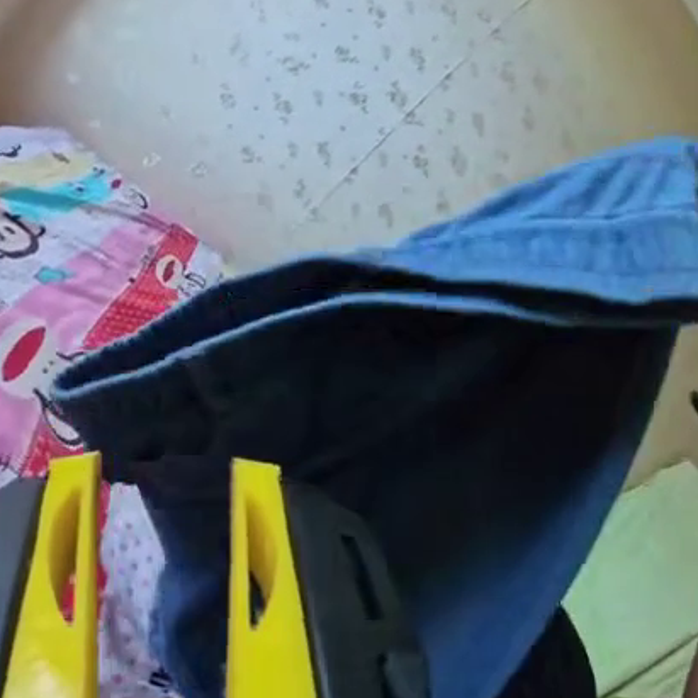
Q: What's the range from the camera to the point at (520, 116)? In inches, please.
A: 63.4 in.
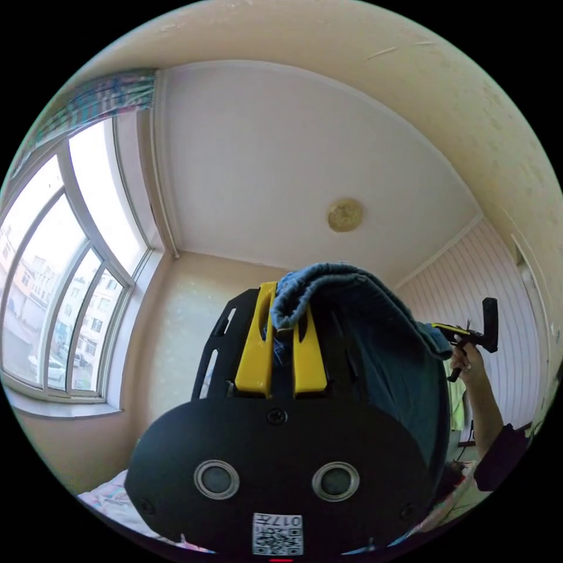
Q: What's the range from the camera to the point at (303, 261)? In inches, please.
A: 81.7 in.
